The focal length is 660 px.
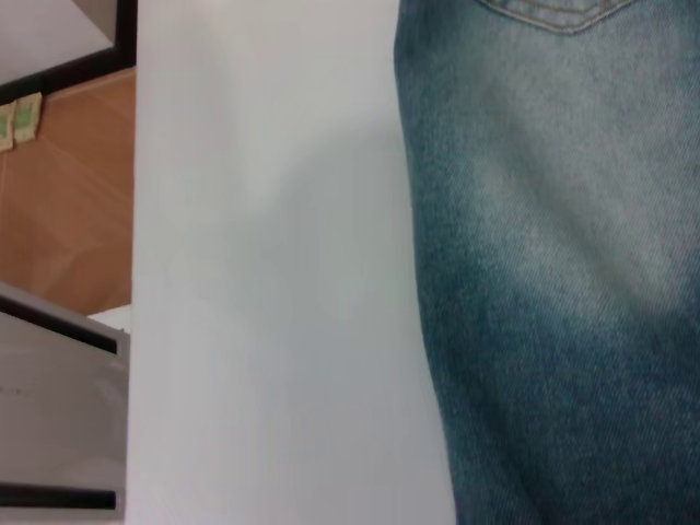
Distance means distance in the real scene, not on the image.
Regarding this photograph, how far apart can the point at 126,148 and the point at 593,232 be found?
4.155 ft

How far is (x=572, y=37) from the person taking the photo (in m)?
0.254

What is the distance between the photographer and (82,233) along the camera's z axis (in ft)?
4.286

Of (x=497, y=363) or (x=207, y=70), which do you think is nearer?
(x=497, y=363)

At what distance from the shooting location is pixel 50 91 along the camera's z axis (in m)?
1.470

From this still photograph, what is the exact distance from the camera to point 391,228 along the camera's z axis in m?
0.255

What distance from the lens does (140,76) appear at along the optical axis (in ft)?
1.055

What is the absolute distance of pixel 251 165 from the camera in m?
0.285

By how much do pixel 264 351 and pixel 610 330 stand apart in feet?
0.406

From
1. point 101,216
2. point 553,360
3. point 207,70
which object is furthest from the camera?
point 101,216

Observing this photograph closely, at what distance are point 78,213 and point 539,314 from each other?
4.171ft

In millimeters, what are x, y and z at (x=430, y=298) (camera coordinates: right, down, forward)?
(26, 12, 232)

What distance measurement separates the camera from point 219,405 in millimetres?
251

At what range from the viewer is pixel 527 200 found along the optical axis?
0.232 m

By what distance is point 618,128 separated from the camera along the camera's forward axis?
0.240 meters

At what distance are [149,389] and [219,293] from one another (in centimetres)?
4.6

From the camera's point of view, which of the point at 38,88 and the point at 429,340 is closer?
the point at 429,340

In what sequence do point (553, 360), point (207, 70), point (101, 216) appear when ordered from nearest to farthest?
point (553, 360), point (207, 70), point (101, 216)

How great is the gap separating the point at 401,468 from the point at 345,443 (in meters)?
0.022

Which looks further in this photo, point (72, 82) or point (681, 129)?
point (72, 82)

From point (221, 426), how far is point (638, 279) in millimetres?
156

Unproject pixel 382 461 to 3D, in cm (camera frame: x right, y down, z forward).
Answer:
(0.8, 6.7, 22.6)

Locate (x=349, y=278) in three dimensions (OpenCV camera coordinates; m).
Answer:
(-0.003, 0.005, 0.253)
